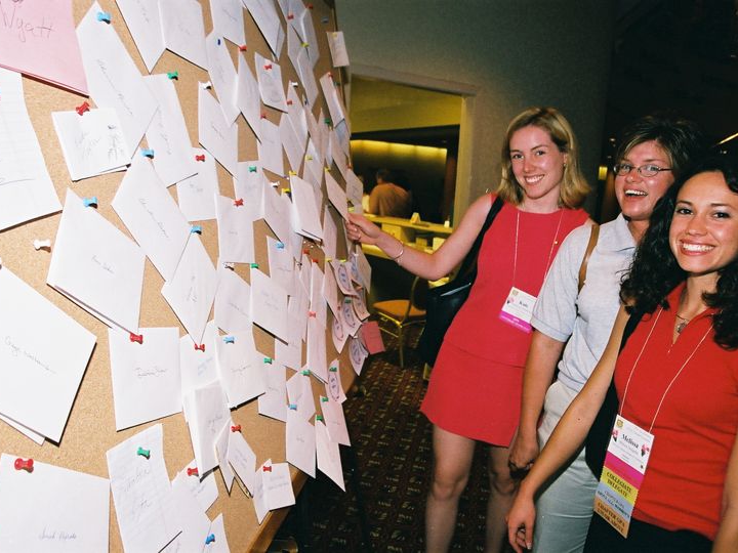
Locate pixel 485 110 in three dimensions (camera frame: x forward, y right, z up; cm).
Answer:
(410, 102, 145)

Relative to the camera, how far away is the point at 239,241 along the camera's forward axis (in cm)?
90

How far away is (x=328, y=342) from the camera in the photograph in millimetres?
1376

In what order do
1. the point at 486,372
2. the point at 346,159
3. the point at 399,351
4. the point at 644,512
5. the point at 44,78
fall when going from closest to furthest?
1. the point at 44,78
2. the point at 644,512
3. the point at 486,372
4. the point at 346,159
5. the point at 399,351

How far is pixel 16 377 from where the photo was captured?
464 millimetres

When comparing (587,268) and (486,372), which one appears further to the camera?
(486,372)

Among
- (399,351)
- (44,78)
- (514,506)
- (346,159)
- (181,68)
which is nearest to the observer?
(44,78)

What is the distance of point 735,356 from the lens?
34.1 inches

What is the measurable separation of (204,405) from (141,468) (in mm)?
135

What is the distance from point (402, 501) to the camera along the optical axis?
91.2 inches

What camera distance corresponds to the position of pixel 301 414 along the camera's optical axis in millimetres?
1102

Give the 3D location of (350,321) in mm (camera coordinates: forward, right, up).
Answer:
(1613, -64, -152)

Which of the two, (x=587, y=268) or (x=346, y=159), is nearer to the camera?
(x=587, y=268)

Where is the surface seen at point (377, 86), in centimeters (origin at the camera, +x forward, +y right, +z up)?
(741, 14, 298)

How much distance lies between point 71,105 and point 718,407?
114cm

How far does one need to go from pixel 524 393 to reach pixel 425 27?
126 inches

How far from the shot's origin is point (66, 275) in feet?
1.71

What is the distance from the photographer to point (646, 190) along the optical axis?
3.94 ft

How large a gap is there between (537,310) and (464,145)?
118 inches

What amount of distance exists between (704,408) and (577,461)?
426 mm

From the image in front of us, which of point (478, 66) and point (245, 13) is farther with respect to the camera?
point (478, 66)

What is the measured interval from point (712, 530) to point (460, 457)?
0.76m

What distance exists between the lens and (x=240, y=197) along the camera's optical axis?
0.91 m
